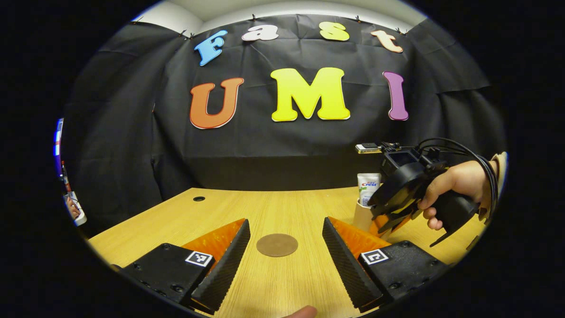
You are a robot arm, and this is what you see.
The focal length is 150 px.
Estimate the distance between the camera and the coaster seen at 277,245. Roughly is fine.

30 cm

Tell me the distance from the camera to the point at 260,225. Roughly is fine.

39 cm

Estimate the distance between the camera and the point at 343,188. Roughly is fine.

67 cm

